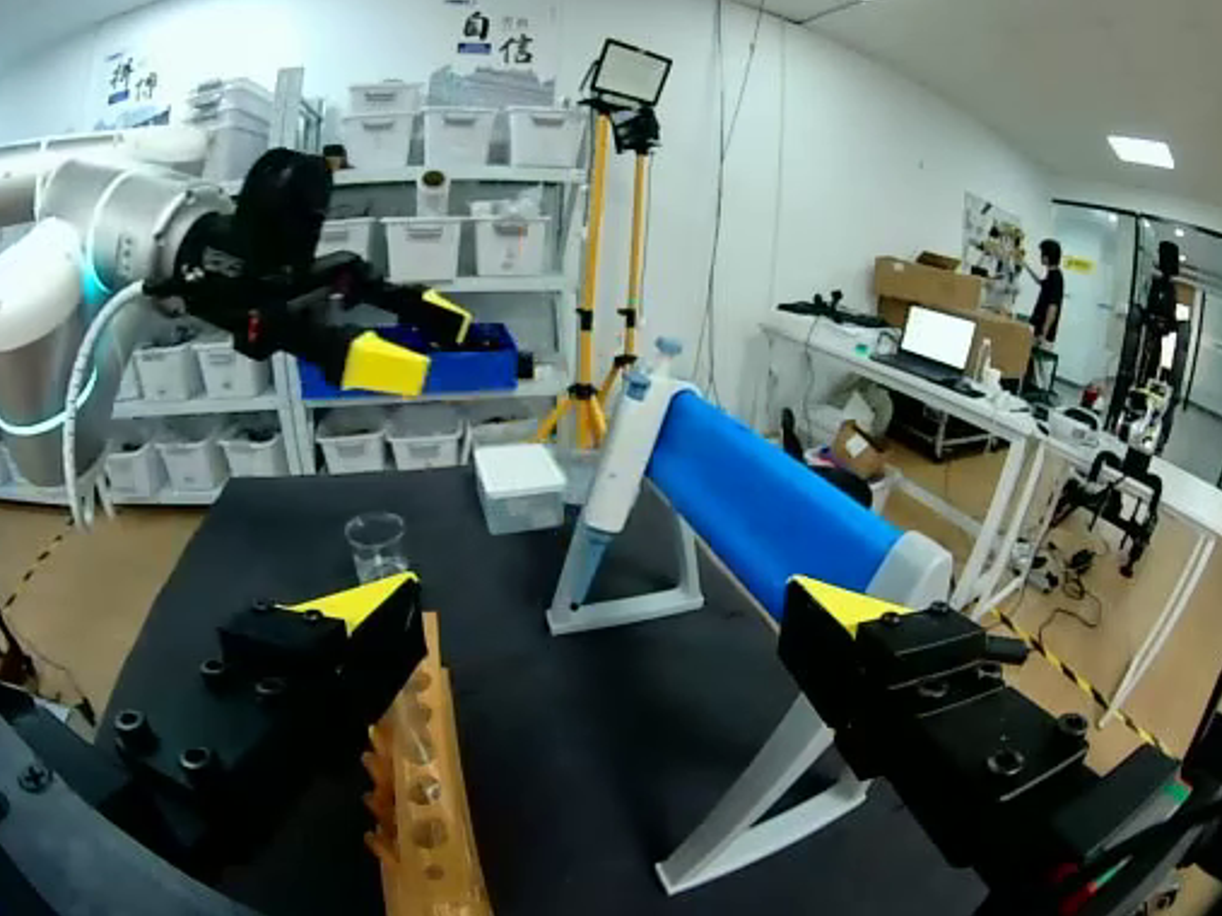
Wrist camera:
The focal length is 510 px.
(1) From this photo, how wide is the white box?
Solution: Approximately 0.113 m.
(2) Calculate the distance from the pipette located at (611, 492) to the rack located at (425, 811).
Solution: Close to 0.251 m.
